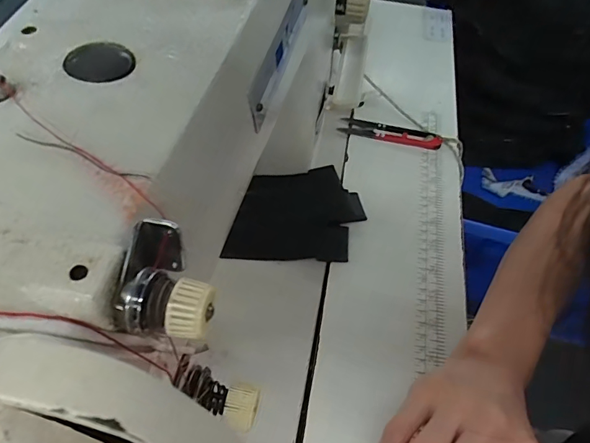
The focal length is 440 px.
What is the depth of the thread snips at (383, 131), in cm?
45.0
